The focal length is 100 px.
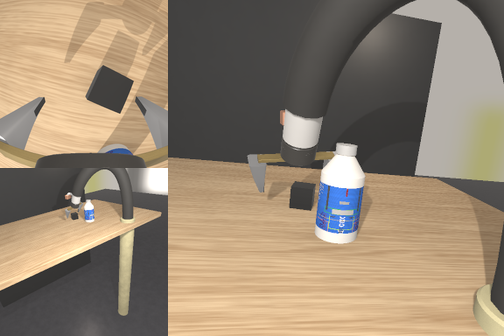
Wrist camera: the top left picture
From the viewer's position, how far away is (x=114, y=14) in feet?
0.499

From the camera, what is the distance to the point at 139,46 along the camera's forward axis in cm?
15.1

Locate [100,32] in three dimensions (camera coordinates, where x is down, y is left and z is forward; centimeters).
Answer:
(-8.2, -2.5, 15.0)

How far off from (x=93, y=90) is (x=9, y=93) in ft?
0.458

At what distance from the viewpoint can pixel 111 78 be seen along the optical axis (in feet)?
0.351

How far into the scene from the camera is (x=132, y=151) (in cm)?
14.5

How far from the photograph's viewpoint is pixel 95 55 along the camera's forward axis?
148 mm

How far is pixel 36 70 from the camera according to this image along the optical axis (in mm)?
145

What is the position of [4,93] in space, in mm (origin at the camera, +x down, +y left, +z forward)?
(17, 137, 141)

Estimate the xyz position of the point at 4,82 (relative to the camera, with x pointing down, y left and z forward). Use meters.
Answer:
(-0.001, 0.139, 0.142)

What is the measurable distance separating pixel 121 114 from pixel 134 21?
0.554 ft

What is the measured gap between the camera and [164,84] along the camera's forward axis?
0.495 feet

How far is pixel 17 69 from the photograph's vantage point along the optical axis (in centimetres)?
14.3

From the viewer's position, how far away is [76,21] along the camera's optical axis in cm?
14.9
